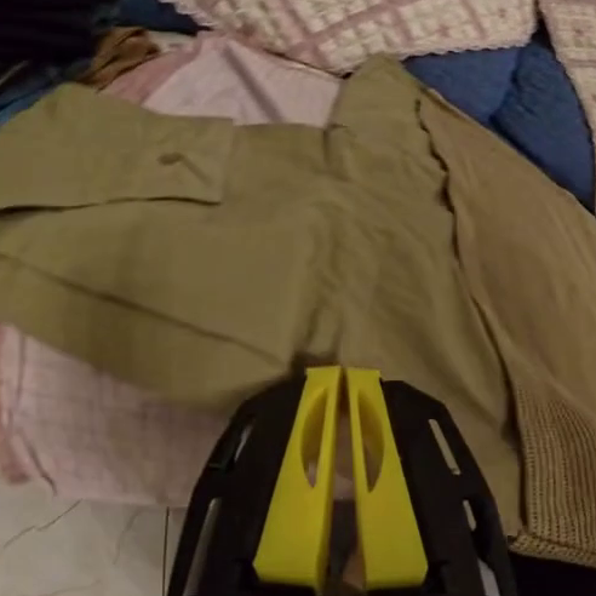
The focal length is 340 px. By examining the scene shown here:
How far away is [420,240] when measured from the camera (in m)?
0.400

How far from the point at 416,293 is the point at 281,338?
0.514 ft

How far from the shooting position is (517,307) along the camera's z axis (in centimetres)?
41.7

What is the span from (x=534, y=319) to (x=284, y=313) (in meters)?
0.378

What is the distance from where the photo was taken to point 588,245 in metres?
0.729

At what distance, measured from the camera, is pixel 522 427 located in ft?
0.796

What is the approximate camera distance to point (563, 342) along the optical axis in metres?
0.425

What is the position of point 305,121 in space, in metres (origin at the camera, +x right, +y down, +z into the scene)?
(0.006, -0.299, 0.552)

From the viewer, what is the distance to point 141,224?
1.010ft

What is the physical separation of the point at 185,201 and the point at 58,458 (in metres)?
0.288

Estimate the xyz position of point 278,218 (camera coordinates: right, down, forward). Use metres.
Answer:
(-0.020, -0.078, 0.339)

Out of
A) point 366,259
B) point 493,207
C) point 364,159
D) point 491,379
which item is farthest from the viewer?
point 493,207

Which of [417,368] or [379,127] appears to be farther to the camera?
[379,127]

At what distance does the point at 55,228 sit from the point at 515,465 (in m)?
0.477

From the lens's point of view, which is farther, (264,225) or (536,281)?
(536,281)

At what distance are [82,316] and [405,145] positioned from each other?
0.583 meters

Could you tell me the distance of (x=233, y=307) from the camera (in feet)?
0.899

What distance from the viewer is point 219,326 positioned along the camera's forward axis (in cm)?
26.5

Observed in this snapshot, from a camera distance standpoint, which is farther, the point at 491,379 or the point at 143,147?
the point at 143,147

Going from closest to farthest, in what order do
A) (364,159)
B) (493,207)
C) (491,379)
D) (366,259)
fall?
1. (491,379)
2. (366,259)
3. (364,159)
4. (493,207)

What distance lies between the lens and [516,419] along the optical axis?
252 mm

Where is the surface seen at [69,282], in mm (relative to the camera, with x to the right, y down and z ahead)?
(-204, -23, 276)

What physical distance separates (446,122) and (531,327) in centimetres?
62.6
